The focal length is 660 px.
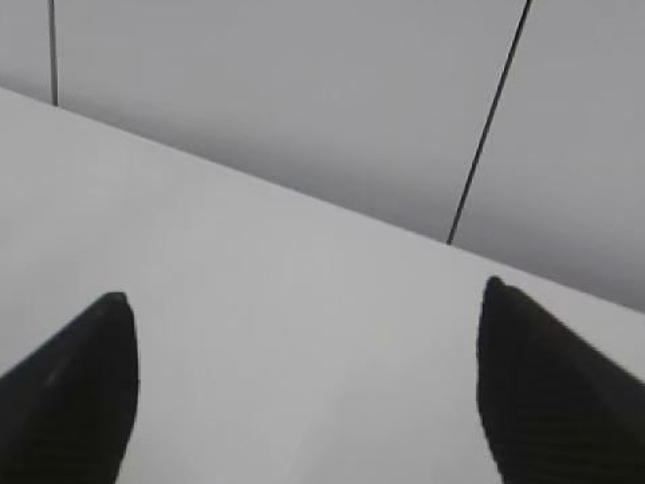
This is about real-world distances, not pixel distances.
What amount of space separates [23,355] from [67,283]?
0.064m

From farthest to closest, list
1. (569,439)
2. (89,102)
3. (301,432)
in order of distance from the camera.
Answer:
(89,102) → (301,432) → (569,439)

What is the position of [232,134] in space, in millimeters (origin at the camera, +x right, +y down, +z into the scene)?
(-85, -101, 614)

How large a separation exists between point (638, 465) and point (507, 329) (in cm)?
3.7

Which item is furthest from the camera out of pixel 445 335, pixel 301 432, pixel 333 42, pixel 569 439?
pixel 333 42

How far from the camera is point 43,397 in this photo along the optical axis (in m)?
0.084

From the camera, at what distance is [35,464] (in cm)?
8.0

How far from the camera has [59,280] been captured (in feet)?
1.427

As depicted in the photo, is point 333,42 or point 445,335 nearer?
point 445,335

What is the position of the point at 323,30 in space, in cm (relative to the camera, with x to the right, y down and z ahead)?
(0.1, -17.4, 52.9)

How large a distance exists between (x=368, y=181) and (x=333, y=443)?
0.281 meters

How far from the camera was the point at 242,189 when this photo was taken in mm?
553

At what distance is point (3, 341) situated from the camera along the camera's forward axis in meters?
0.389

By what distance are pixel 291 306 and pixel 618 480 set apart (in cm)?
37.6

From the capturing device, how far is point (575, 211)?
21.36 inches

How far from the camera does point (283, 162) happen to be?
0.612m

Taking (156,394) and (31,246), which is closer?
(156,394)

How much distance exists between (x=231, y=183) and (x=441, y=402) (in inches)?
10.30

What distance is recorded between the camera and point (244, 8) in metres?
0.542

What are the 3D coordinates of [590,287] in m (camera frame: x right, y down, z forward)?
(0.230, 0.039, 0.575)

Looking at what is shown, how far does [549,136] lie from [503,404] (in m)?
0.445

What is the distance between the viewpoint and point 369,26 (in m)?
0.514
